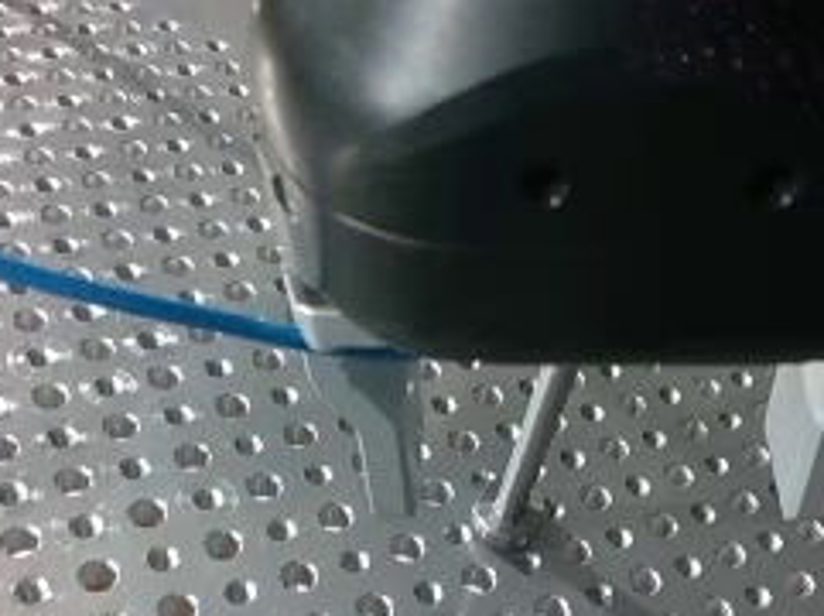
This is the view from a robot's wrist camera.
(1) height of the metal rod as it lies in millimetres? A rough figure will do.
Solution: 59 mm
